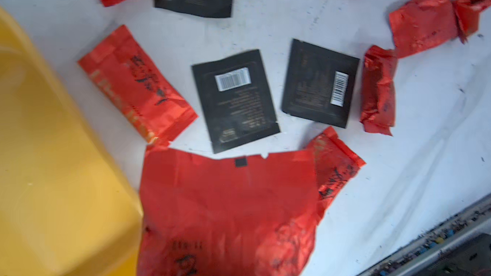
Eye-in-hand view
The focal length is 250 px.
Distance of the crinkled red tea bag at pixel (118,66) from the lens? 9.0 in.
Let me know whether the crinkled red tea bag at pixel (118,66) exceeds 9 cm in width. No.
